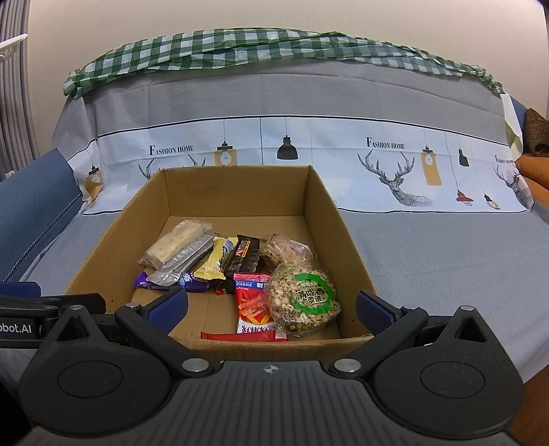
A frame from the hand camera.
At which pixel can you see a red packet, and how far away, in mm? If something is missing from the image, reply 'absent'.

(252, 302), 289 millimetres

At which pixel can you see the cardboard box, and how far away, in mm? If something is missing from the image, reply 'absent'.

(322, 205), 364 millimetres

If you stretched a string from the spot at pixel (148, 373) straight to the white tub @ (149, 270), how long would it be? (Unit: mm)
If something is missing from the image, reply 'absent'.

absent

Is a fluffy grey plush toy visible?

Nope

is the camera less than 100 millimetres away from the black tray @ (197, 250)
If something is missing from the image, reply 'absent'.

absent

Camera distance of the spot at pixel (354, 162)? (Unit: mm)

Roughly 683 millimetres from the viewpoint.

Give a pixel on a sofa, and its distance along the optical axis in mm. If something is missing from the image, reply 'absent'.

(429, 247), 451 millimetres

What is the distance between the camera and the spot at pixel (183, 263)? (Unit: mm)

Roughly 339 millimetres from the viewpoint.

